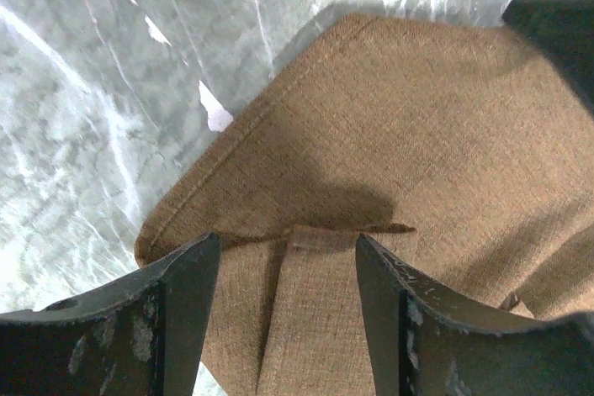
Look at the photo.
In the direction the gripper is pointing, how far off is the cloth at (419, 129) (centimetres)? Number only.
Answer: 6.4
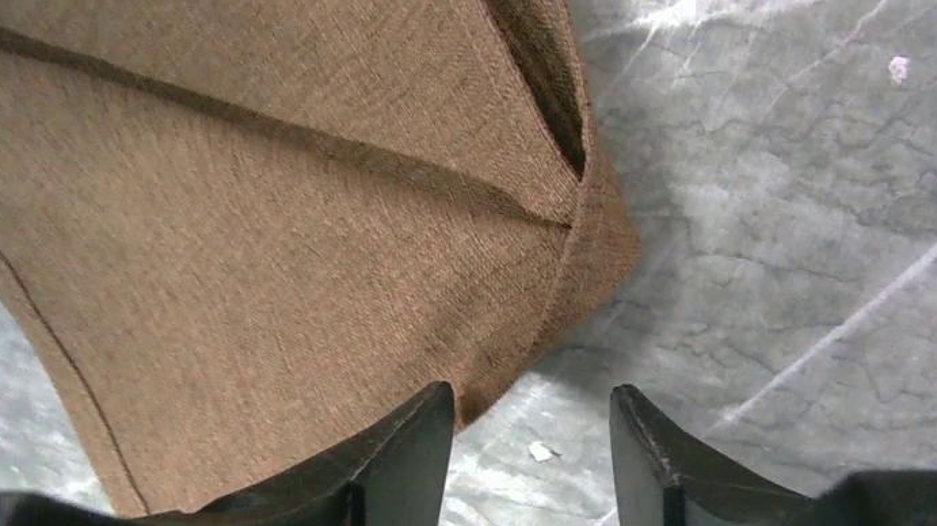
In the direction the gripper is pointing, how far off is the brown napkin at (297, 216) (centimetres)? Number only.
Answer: 5.0
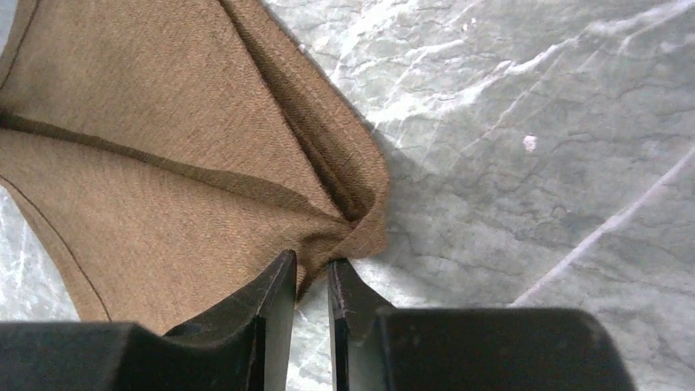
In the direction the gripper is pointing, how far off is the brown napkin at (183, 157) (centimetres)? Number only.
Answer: 6.6
